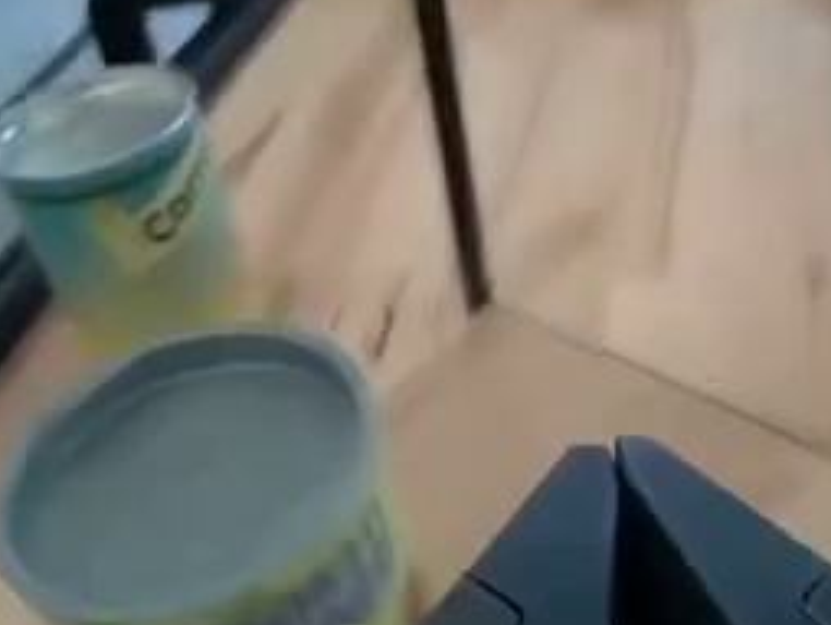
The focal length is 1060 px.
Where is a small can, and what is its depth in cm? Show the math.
Pixel: (99, 158)
Endpoints: (27, 239), (217, 178)
Size in the image = √((217 − 27)² + (239 − 178)²) = 200 px
Real size ≈ 6.2 cm
Distance = focal length × real size / size in the image = 1060 × 6.2 / 200 = 32.9 cm
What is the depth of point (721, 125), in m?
0.476
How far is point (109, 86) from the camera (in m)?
0.356
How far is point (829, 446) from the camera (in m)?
0.329
